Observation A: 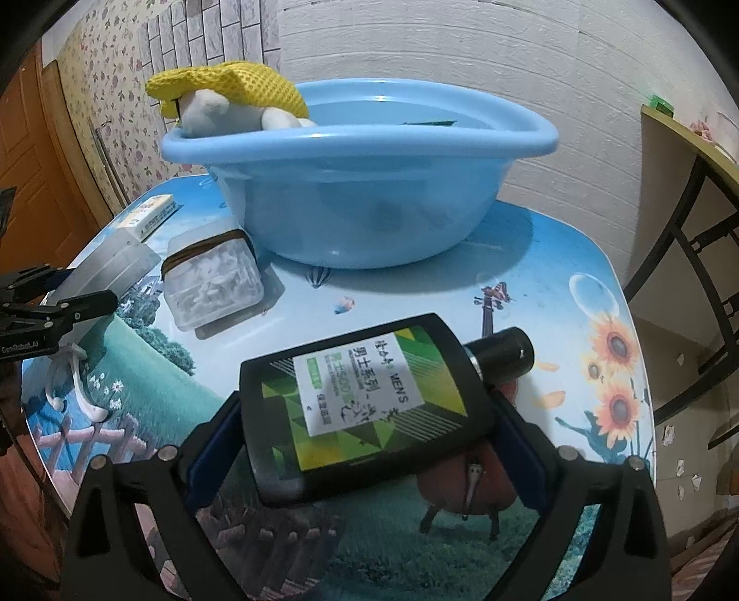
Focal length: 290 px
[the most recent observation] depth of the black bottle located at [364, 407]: 9.2 centimeters
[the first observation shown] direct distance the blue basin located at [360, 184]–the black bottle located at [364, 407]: 8.1 centimeters
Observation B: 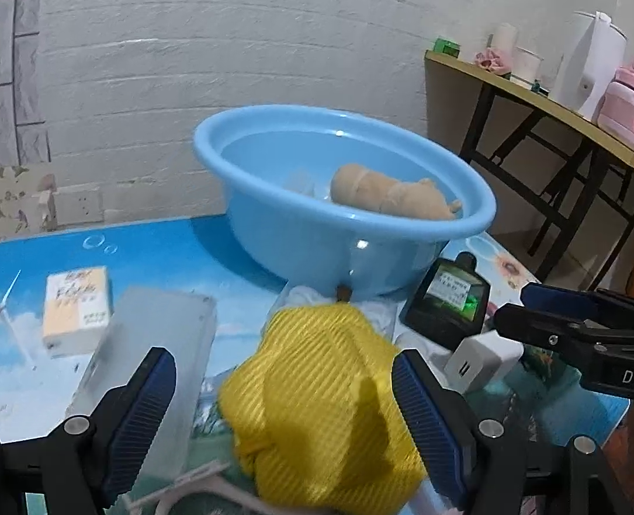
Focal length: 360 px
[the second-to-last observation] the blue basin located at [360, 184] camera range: 10.0 centimeters
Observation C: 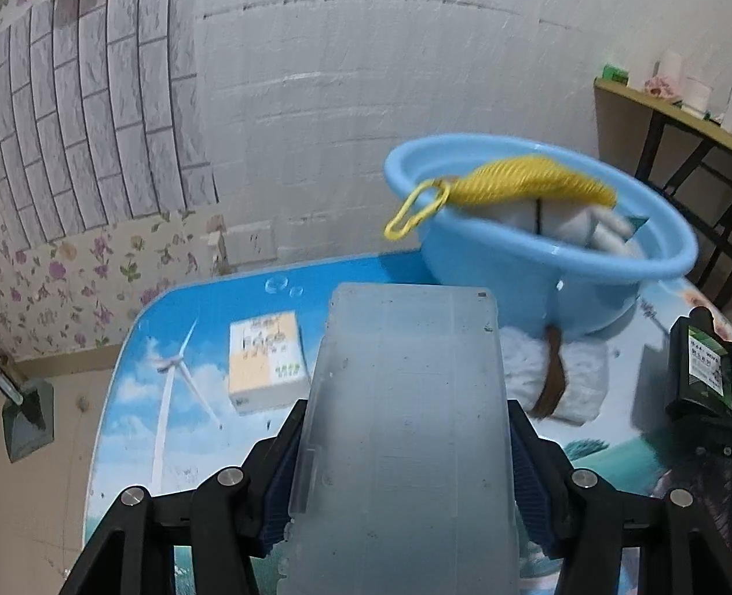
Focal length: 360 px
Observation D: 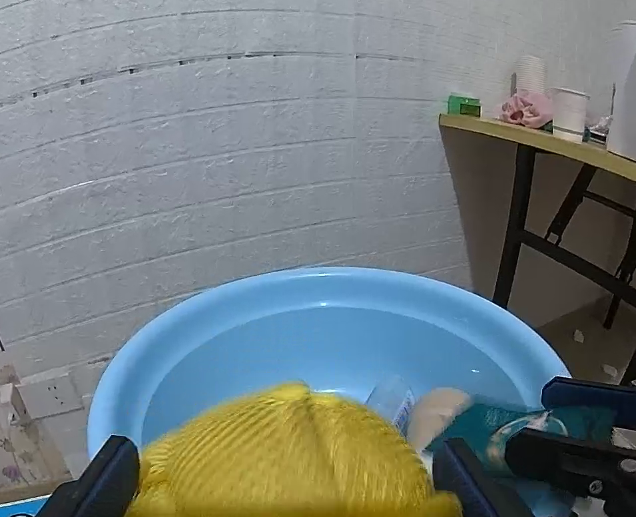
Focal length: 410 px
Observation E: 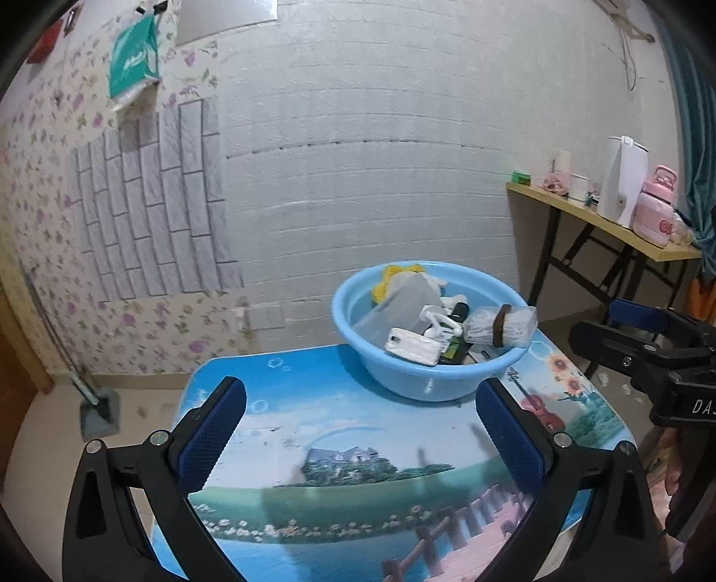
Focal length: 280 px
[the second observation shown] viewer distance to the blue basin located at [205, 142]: 23.9 centimeters
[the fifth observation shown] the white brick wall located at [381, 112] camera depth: 62.1 centimeters
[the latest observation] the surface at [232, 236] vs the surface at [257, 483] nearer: the surface at [257, 483]
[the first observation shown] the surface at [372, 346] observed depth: 10.8 centimeters
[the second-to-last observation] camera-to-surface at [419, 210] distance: 84.7 centimeters
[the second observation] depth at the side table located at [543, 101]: 55.1 centimeters
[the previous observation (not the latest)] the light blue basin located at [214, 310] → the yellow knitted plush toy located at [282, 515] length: 20.2 centimeters
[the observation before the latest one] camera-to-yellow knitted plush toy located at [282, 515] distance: 8.6 centimeters
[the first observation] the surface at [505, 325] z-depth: 14.3 centimeters
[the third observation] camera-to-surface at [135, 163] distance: 60.0 centimeters
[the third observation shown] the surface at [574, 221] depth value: 15.2 centimeters
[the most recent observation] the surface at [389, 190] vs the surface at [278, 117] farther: the surface at [389, 190]
